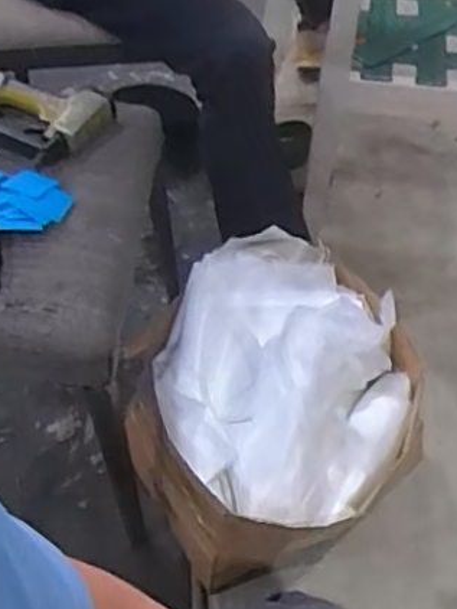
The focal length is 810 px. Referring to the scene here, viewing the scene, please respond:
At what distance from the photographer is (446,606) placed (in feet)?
3.777

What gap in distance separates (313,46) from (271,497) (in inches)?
48.44

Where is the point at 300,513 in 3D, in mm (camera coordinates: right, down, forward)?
(97, 280, 1094)

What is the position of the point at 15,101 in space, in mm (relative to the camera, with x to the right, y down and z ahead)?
(-282, -268, 1077)

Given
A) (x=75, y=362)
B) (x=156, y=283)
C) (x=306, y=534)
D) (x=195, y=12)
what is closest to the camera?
(x=75, y=362)

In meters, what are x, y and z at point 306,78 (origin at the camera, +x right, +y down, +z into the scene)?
(0.185, -0.535, 1.924)

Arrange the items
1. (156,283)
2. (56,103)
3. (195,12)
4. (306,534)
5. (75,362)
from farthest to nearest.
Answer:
1. (156,283)
2. (195,12)
3. (56,103)
4. (306,534)
5. (75,362)

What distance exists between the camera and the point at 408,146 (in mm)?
1753

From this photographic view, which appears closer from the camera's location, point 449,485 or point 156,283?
point 449,485

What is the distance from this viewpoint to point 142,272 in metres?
1.567

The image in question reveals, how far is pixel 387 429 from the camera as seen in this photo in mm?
1082

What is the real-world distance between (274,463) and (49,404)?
45.2cm

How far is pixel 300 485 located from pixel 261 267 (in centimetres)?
31.8

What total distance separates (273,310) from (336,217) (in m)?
0.545

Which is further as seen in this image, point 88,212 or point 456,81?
point 456,81

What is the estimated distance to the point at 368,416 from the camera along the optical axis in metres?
1.101

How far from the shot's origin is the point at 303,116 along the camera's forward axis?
185.2 cm

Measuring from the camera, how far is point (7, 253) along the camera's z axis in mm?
935

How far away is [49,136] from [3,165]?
0.230 feet

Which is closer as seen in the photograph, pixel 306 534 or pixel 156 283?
pixel 306 534

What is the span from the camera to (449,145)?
176.3 centimetres

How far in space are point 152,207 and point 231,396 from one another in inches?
26.87

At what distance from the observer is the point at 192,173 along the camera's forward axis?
1.679 m
